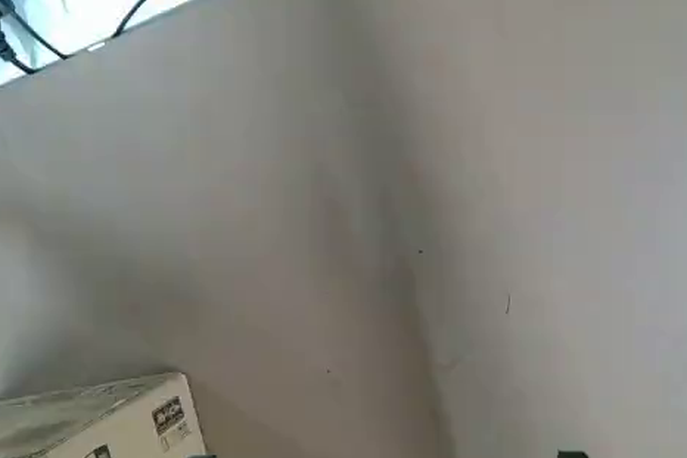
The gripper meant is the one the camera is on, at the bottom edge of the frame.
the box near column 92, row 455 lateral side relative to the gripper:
Left
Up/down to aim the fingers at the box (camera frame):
Down
